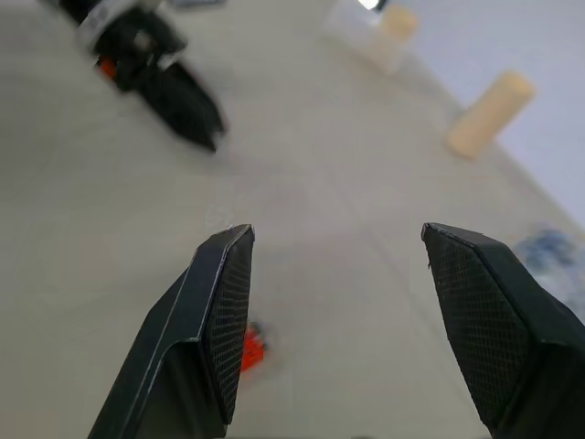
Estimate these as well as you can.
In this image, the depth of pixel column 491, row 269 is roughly 7 cm.
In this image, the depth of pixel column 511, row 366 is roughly 6 cm.
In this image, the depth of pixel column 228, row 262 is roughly 8 cm.
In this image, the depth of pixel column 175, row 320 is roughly 6 cm.
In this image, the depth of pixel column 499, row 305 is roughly 6 cm.
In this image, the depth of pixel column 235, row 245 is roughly 8 cm.
